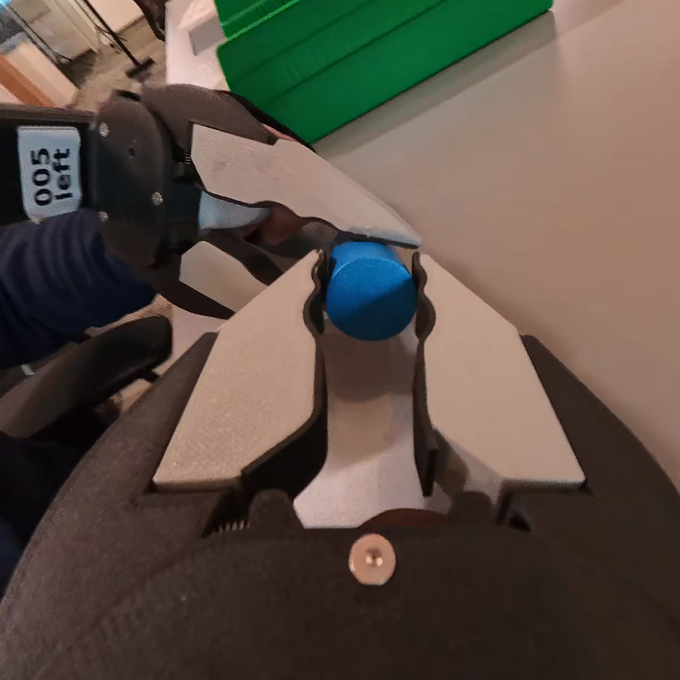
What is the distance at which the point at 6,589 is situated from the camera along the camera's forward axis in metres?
0.264

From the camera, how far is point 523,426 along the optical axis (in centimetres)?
7.2

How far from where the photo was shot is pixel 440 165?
0.253 metres

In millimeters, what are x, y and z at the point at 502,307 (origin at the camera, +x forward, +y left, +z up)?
(183, -80, 17)

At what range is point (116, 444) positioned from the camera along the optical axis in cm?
7.4

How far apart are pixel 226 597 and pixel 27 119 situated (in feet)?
0.613

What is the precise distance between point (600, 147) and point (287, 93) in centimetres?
23.6

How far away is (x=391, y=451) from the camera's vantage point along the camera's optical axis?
176mm

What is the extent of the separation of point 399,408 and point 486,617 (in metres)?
0.136

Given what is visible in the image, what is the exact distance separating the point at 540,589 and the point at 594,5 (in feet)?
1.362

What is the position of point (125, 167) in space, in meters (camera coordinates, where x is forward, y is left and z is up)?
(0.173, 0.095, 0.079)

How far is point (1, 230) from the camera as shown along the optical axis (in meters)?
0.344

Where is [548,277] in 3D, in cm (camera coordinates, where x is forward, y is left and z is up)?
(18.0, -10.2, 3.1)

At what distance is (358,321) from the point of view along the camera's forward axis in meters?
0.125

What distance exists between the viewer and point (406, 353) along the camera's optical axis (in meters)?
0.196

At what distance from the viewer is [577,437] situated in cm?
6.9
